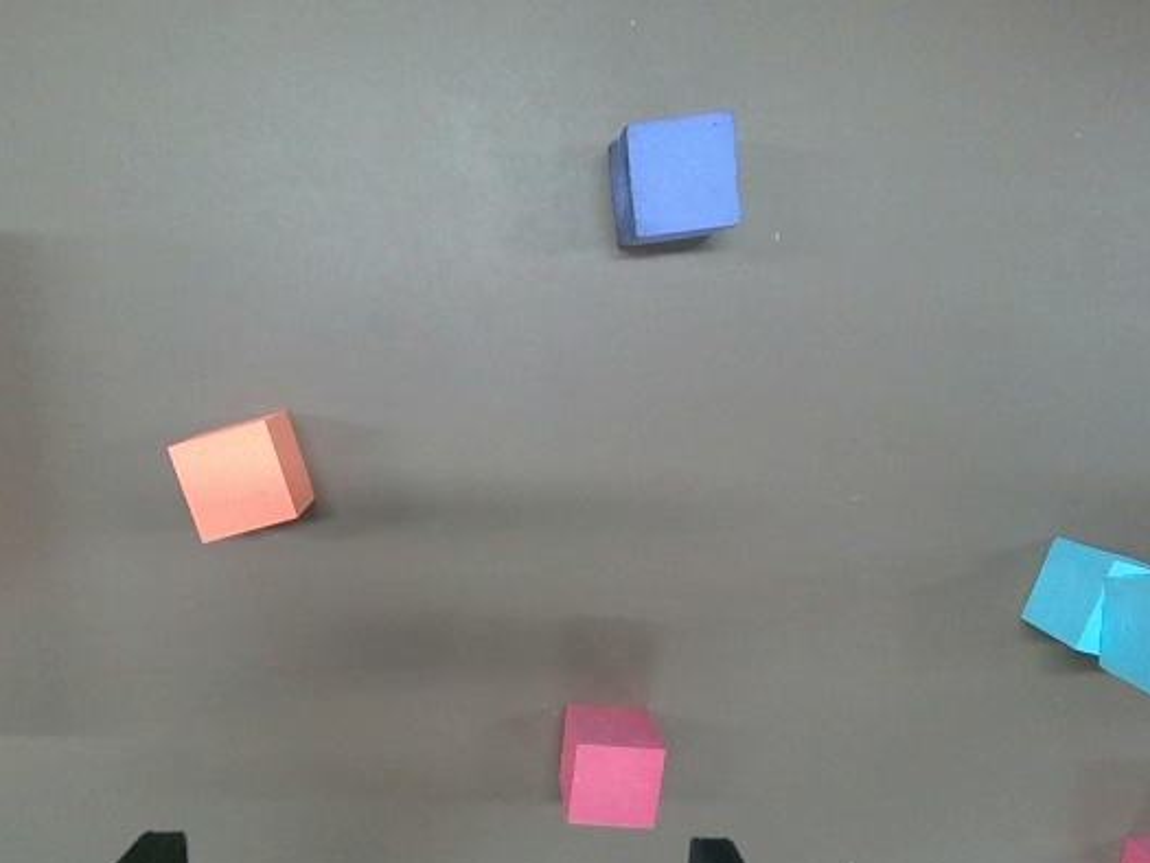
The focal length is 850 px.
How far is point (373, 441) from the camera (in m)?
0.55
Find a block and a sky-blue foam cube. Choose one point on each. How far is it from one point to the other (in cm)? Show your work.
Block: at (242, 472), depth ≈ 49.0 cm
Sky-blue foam cube: at (1065, 601), depth ≈ 56.0 cm
Offset in the image plane ≈ 53.2 cm
Depth offset = 56.0 - 49.0 = 7.0 cm
Distance = sqrt(offset in the image plane^2 + depth offset^2) = sqrt(53.2^2 + 7.0^2) = 53.7 cm
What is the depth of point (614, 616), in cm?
58.4
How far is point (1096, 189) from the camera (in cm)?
52.3
